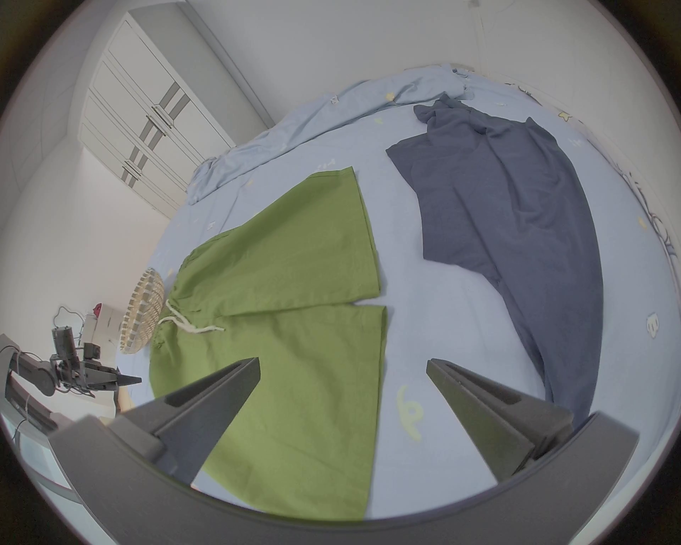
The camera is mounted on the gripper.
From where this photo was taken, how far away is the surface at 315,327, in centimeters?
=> ~19.5 cm.
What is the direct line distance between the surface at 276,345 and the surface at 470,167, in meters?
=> ~0.365 m.
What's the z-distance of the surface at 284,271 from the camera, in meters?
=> ~0.243 m.
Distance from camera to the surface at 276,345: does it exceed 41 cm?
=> No.
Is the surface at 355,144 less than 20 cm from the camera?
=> No.
